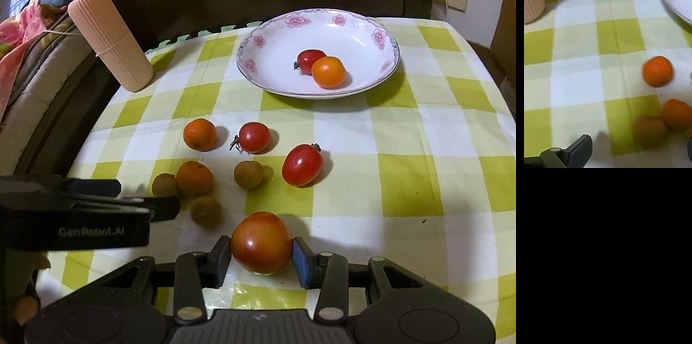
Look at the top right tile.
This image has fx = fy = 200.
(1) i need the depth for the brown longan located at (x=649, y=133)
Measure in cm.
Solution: ~16.5 centimetres
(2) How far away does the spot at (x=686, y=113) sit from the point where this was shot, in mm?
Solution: ~165 millimetres
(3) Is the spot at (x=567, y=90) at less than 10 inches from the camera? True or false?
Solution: True
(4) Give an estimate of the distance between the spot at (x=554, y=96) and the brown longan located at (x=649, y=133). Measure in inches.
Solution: ~4.2 inches
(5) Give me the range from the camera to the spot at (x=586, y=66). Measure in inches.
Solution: ~8.8 inches
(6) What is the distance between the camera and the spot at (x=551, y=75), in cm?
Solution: ~22.0 centimetres
